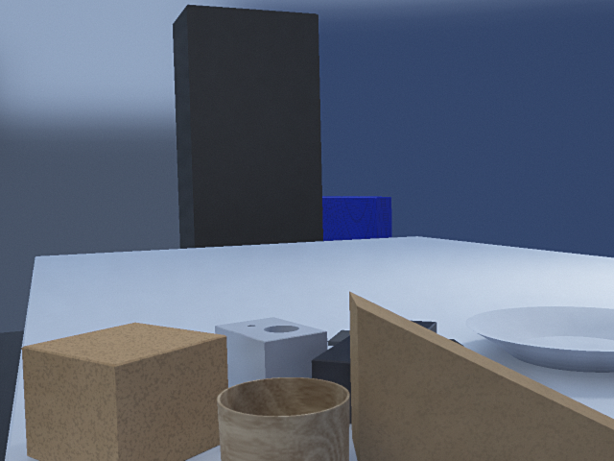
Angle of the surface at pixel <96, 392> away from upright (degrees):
0
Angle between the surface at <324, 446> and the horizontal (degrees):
88
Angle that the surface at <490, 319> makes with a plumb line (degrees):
59
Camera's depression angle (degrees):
3
